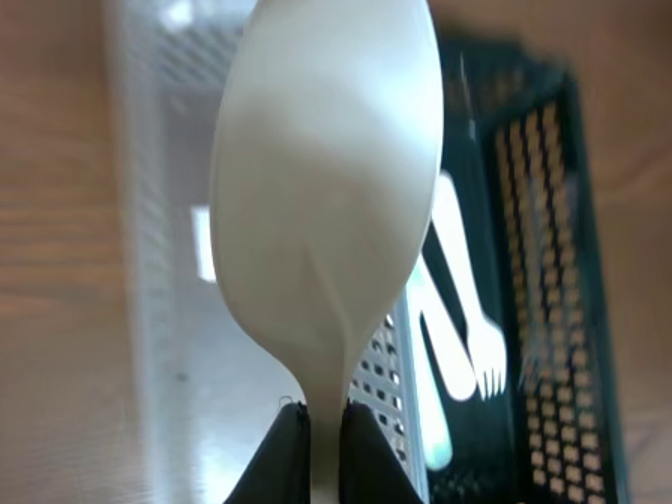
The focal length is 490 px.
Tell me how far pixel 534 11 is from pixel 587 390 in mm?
293

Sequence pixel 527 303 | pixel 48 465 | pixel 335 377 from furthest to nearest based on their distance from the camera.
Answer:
pixel 527 303 > pixel 48 465 > pixel 335 377

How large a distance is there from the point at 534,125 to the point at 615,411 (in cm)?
17.2

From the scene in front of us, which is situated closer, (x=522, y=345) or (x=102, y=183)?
(x=102, y=183)

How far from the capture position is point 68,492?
27.3cm

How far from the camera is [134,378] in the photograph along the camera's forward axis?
11.33 inches

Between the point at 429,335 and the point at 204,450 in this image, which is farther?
the point at 429,335

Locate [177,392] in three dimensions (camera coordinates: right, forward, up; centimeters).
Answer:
(-9.7, 29.4, -8.6)

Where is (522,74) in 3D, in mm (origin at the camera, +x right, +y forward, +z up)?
(109, 290, 104)

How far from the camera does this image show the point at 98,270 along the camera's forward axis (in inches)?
11.30

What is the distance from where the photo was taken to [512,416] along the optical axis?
1.115 ft

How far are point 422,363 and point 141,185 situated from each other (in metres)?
0.214

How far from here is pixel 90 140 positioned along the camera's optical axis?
0.956 ft

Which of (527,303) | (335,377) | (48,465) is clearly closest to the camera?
(335,377)

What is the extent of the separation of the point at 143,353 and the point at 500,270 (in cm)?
24.0

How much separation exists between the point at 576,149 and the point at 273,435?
26.6 cm

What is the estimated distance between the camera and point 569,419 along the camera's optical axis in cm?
29.7

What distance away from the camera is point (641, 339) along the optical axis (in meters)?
0.396

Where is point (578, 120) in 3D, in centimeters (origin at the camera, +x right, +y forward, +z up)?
(13.8, 28.2, 7.5)

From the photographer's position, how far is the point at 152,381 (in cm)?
29.0

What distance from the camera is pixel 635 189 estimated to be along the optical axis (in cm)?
40.6

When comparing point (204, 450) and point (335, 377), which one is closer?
point (335, 377)

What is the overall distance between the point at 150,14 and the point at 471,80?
0.677 ft
